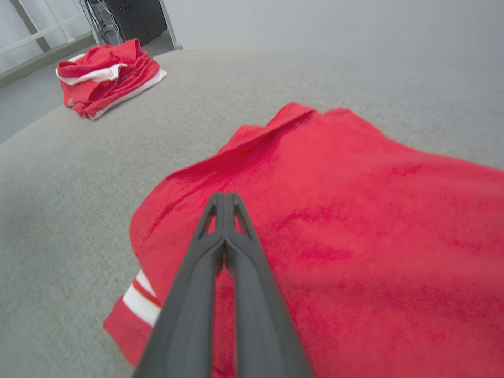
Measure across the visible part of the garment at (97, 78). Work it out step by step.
Physical size: about 15.1 cm
Endpoints: (63, 98), (146, 51)
Size in the image = sqrt((146 - 63)^2 + (98 - 51)^2) = 95 px
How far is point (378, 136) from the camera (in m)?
0.155
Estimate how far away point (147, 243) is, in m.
0.129
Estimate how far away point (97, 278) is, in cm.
16.2
